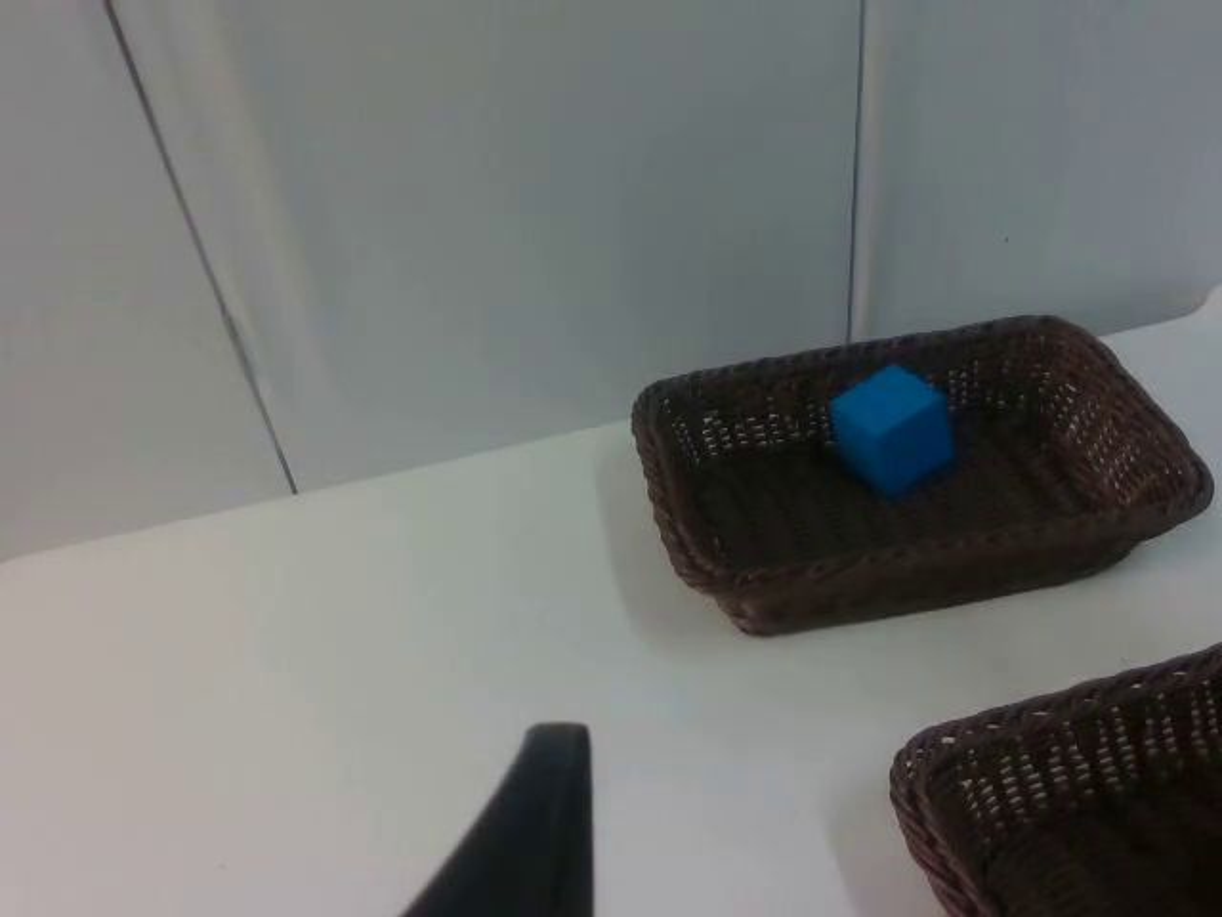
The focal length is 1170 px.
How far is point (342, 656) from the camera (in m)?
0.679
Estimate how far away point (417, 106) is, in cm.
64.6
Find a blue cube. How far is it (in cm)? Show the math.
Location: (890, 425)
Edge pixels: (844, 461), (943, 397)
Size in pixels = √((943 - 844)² + (461 - 397)²) = 118 px
Actual size ≈ 7.1 cm
Distance = focal length · actual size / size in pixels = 1170 · 7.1 / 118 = 70.4 cm
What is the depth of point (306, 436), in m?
0.764
